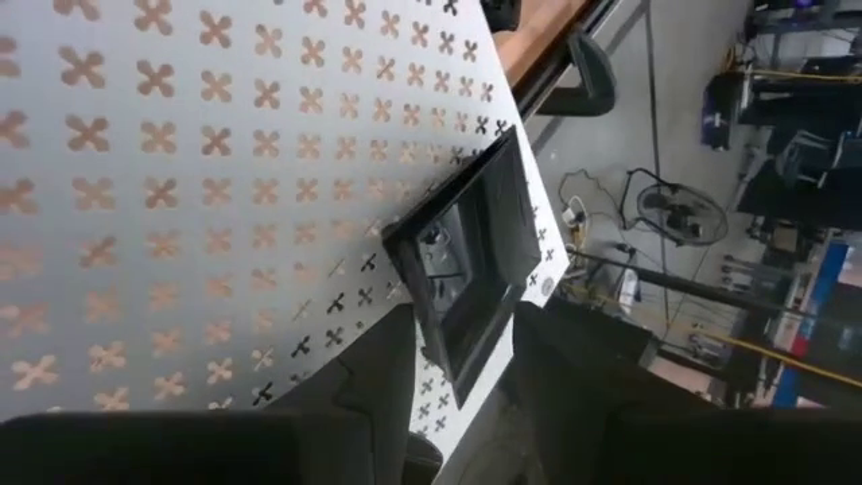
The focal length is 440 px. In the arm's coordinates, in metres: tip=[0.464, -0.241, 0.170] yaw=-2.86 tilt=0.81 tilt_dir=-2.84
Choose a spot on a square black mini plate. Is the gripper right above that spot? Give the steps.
Square black mini plate: at (463, 291)
Where the gripper would land: (364, 273)
Gap right in the image ~ 0.036 m
Gap up in the image ~ -0.015 m
Image right, in the arm's axes = (cos(yaw), sin(yaw)) = (cos(-2.86), sin(-2.86)) = (-0.961, -0.278)
Image up, in the arm's axes = (-sin(yaw), cos(yaw)) = (0.278, -0.961)
Move = gap right * image right + gap up * image up = 0.036 * (-0.961, -0.278) + (-0.015) * (0.278, -0.961) = (-0.039, 0.004) m
Target = tip + move = (0.464, -0.241) + (-0.039, 0.004) = (0.425, -0.237) m
Distance to move = sqrt((-0.039)**2 + 0.004**2) = 0.039 m
Lined up (within 0.02 m)? 0.039 >= 0.02, so no
